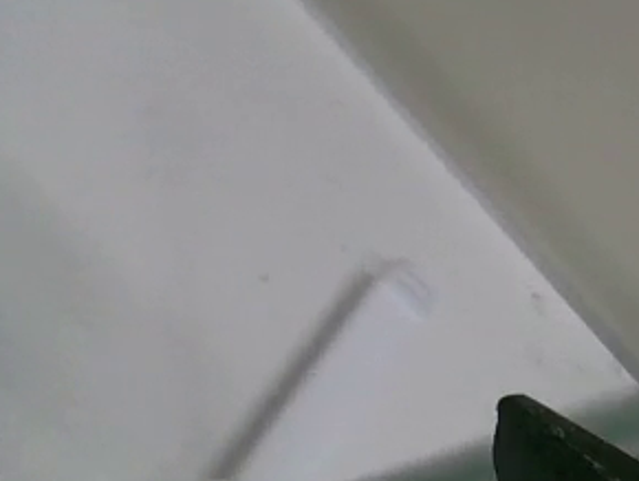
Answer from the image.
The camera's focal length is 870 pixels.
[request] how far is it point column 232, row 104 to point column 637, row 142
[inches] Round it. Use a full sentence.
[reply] distance from point column 232, row 104 to point column 637, row 142 is roughly 9 inches
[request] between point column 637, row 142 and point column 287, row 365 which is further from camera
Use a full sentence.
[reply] Looking at point column 637, row 142 and point column 287, row 365, the one further back is point column 637, row 142.
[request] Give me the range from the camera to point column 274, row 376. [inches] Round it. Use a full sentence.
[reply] The distance between the camera and point column 274, row 376 comes out to 15 inches.
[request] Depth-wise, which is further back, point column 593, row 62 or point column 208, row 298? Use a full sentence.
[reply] Given point column 593, row 62 and point column 208, row 298, the farther one from the lens is point column 593, row 62.
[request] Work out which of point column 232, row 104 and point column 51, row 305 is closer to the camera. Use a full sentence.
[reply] Checking point column 232, row 104 against point column 51, row 305, the one with less depth is point column 51, row 305.
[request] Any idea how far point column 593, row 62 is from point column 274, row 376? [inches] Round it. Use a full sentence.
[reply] The actual distance between point column 593, row 62 and point column 274, row 376 is close to 10 inches.
